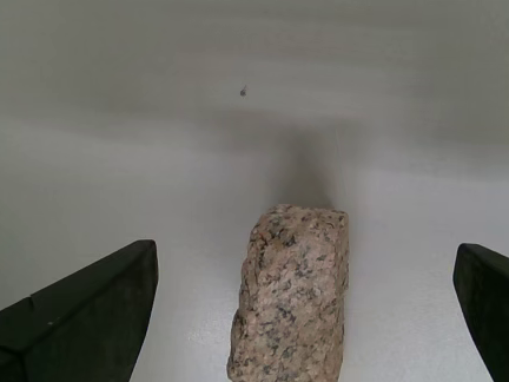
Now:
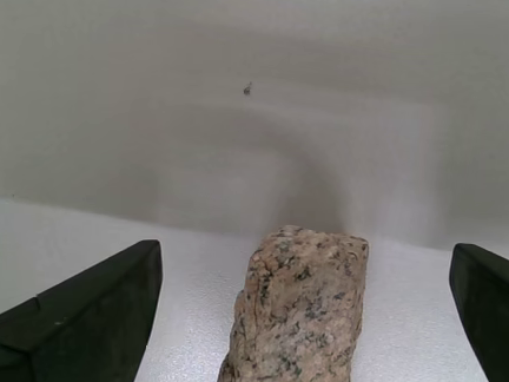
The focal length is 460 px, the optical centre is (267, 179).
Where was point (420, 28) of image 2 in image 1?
[385, 30]
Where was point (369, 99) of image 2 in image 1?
[346, 93]
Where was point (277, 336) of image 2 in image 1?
[273, 291]
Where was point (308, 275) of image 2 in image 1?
[293, 242]
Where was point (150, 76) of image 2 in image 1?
[161, 85]
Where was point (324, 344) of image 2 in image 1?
[313, 297]
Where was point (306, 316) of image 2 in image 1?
[296, 275]
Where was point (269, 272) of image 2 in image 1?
[264, 242]
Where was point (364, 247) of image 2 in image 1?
[341, 218]
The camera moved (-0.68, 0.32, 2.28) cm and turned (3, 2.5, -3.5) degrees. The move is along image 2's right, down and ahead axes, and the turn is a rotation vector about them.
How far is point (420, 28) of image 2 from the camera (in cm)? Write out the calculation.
Same point in image 1: (385, 30)
Lens distortion: small
Without the rotation = (385, 30) rotated by (-3, -2.5, 3.5) degrees = (370, 64)
Parallax in x = 370 - 420 = -50 px
Pixels from centre = 370 - 267 = 103 px
Depth = (focal length * move right - pixels from centre * move ahead) / parallax = (460 * (-0.68) - 103 * 2.28) / (-50) = (-312.8 - 234.84) / (-50) = -547.64 / (-50) = 11.0 cm
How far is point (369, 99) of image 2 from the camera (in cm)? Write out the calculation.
Same point in image 1: (346, 93)
Lens distortion: small
Without the rotation = (346, 93) rotated by (-3, -2.5, 3.5) degrees = (329, 122)
Parallax in x = 329 - 369 = -40 px
Pixels from centre = 329 - 267 = 62 px
Depth = (focal length * move right - pixels from centre * move ahead) / parallax = (460 * (-0.68) - 62 * 2.28) / (-40) = (-312.8 - 141.36) / (-40) = -454.16 / (-40) = 11.4 cm
